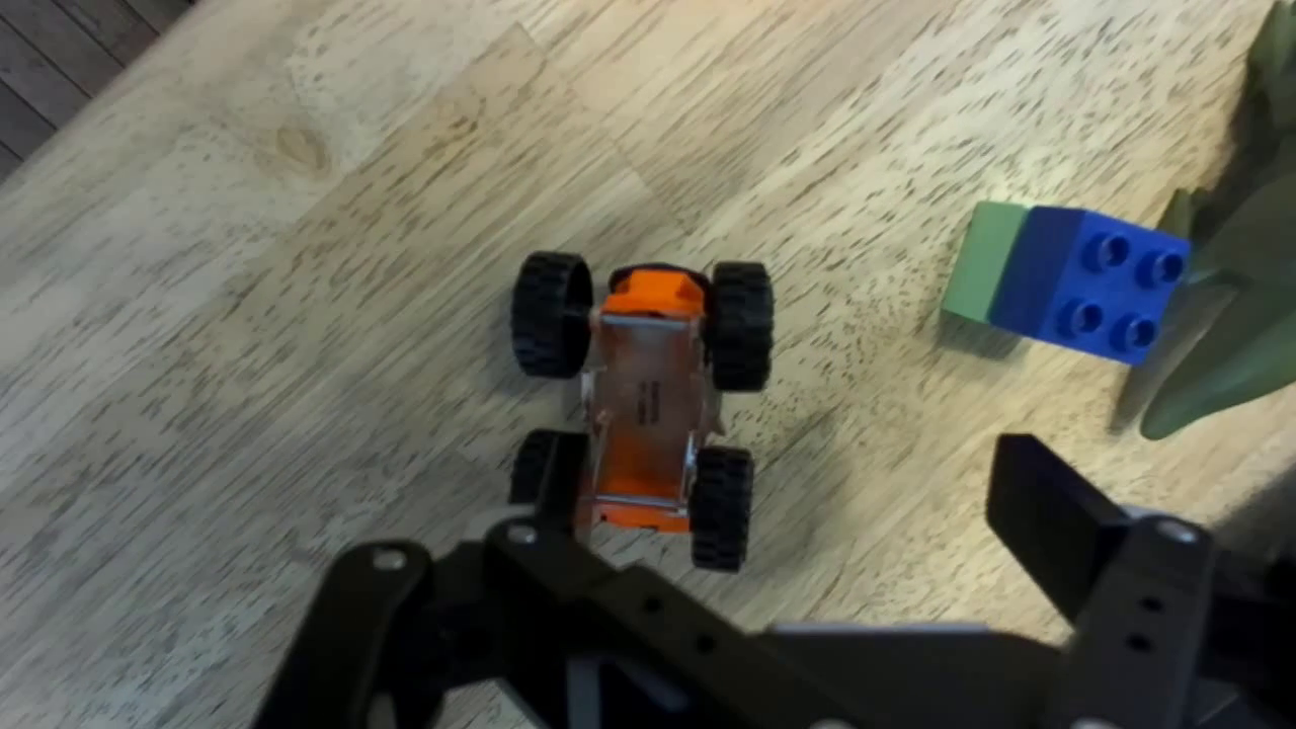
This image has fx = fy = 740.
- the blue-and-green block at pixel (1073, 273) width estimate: 3.1 centimeters.
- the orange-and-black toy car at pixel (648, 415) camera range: 16.5 centimeters.
